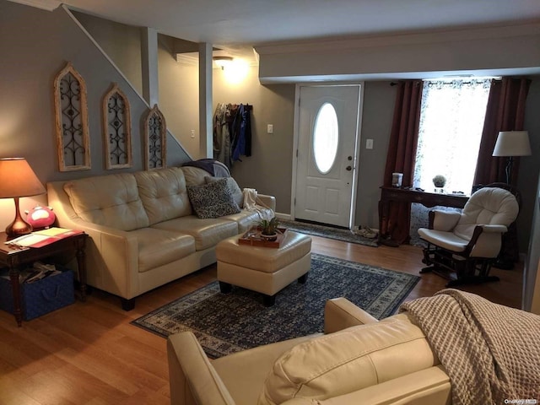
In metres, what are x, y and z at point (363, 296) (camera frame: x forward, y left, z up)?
(3.38, -0.80, -0.80)

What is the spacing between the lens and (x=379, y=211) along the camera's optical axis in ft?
16.1

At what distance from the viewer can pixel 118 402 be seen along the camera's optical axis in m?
2.06

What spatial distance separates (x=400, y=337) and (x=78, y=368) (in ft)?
6.65

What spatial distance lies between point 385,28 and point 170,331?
10.8ft

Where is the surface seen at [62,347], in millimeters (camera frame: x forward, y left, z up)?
(2523, 1327, -923)

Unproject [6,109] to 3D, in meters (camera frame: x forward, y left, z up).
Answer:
(3.01, 2.01, 0.71)

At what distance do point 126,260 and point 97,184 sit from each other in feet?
2.97

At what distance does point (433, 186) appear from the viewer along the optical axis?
4855 millimetres

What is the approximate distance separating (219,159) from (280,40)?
221cm

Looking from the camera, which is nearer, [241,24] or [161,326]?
[161,326]

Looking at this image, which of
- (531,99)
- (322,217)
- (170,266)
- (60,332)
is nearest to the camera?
(60,332)

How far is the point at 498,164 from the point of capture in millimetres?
4336

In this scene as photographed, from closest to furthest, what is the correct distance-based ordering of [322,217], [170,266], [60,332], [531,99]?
[60,332]
[170,266]
[531,99]
[322,217]

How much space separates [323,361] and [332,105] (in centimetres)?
477

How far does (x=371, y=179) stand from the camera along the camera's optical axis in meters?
5.26

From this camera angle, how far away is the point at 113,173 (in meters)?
3.91

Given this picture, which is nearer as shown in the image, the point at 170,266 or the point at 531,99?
the point at 170,266

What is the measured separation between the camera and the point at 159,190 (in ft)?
13.0

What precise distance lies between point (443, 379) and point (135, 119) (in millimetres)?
3833

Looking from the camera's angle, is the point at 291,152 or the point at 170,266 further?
the point at 291,152

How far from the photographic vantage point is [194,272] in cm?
373

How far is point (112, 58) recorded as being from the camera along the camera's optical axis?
485 cm
